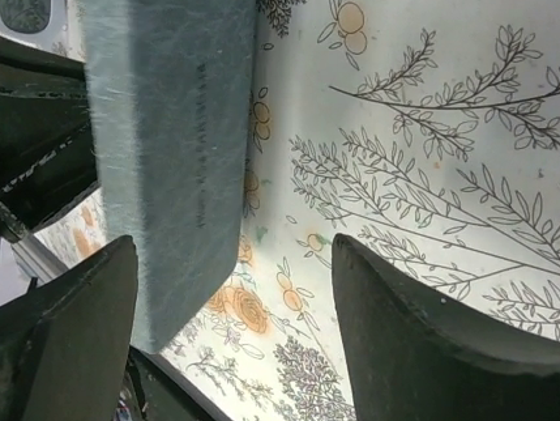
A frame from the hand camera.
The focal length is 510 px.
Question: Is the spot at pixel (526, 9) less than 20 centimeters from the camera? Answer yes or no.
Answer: yes

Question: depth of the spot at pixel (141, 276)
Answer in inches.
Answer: 6.8 inches

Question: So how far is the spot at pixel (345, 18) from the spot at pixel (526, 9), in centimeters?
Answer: 5.6 centimeters

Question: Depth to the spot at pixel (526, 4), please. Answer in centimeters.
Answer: 12.4 centimeters

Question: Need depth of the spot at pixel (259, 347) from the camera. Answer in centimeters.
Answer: 29.0 centimeters

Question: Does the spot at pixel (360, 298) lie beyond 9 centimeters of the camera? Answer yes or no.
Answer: yes

